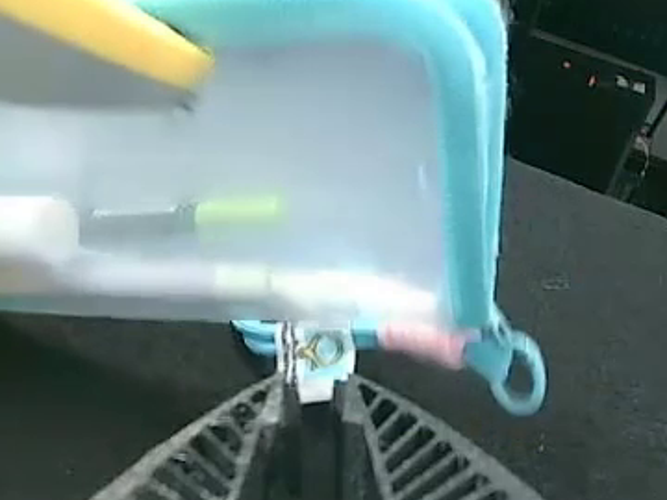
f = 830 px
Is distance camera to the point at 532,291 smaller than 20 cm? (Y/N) N
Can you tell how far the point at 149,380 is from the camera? 27 cm
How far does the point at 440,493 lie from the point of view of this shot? 11 cm
